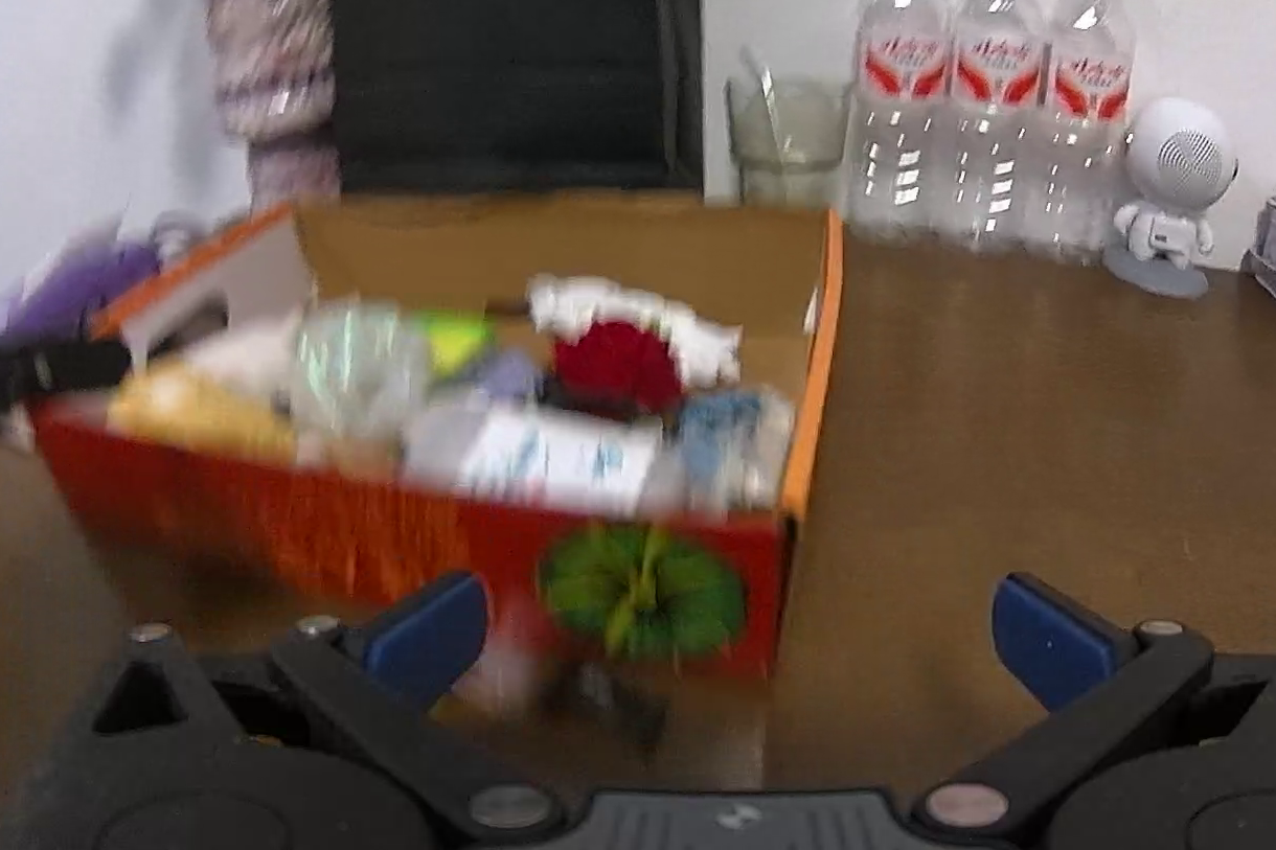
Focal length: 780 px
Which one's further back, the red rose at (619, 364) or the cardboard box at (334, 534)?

That would be the red rose.

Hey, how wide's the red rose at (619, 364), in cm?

Something like 5.3 cm.

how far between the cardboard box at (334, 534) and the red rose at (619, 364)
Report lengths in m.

It's about 0.139 m.

